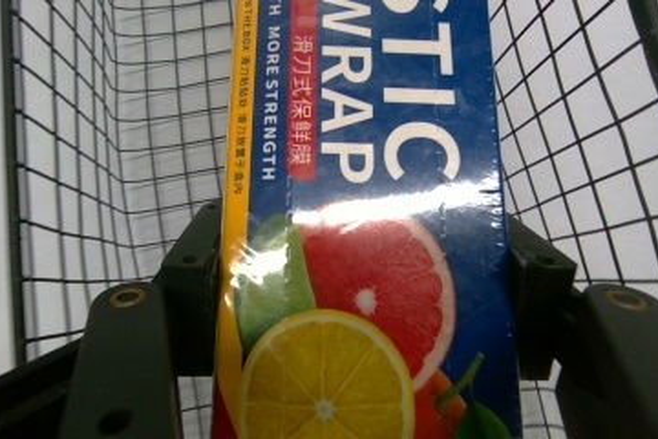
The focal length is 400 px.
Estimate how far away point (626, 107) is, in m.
0.171
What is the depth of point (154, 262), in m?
0.170
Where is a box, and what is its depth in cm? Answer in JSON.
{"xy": [311, 375], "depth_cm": 7.3}
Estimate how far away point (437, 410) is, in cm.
7.2
